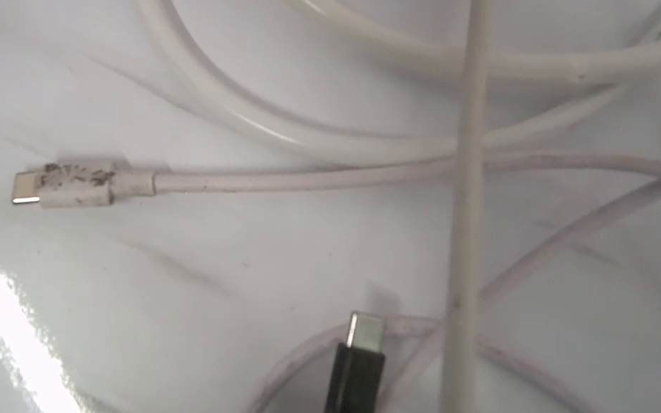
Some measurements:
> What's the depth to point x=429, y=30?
About 12.4 cm.
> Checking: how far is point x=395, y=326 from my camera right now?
Around 11.7 cm.
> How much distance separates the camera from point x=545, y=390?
Point x=545, y=390 sits about 12.1 cm away.
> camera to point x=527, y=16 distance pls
Looks like 12.8 cm.
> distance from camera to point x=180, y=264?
Approximately 11.1 cm.
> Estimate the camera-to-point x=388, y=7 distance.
I'd say 12.3 cm.
